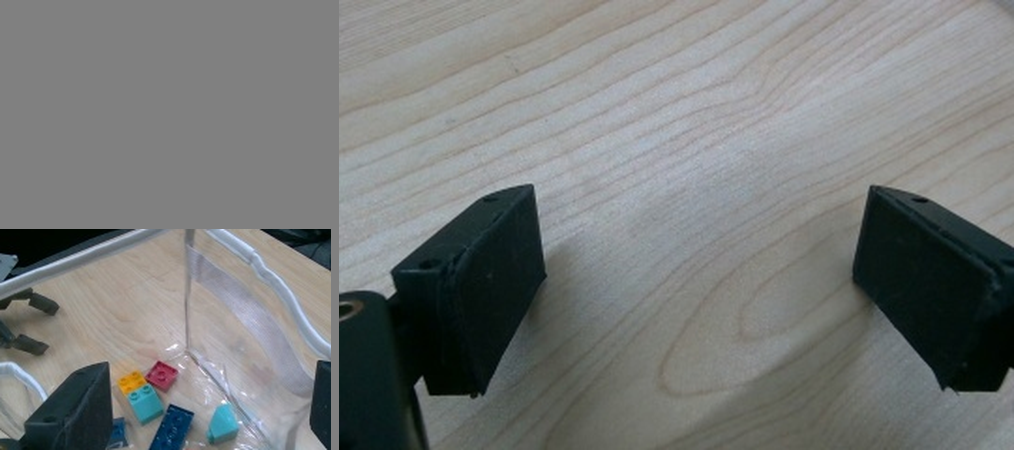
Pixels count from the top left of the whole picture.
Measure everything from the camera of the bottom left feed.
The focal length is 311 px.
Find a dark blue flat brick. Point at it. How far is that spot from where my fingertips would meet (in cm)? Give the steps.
Where the fingertips would meet: pixel (209, 382), depth ≈ 11.2 cm
Dark blue flat brick: pixel (170, 435), depth ≈ 34.8 cm
Ahead = object depth − fingertip depth = 34.8 − 11.2 = 23.6 cm
Right of the fingertips ≈ -2.5 cm
Down from the fingertips ≈ 7.6 cm
Distance = √(ahead² + right² + down²) = √(23.6² + (-2.5)² + 7.6²) = 24.9 cm
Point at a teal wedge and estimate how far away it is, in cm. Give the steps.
Location: (223, 423)
Opposite edges: (222, 404), (222, 440)
Size in the image = 440 − 404 = 36 px
Real size ≈ 3.8 cm
Depth = focal length × real size / size in the image = 311 × 3.8 / 36 = 32.8 cm
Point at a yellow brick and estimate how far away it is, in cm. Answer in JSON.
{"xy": [130, 380], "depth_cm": 38.4}
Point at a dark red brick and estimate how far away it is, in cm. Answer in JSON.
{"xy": [162, 375], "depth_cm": 40.3}
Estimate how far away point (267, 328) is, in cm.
26.0
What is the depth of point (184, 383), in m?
0.406
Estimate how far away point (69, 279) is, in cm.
54.4
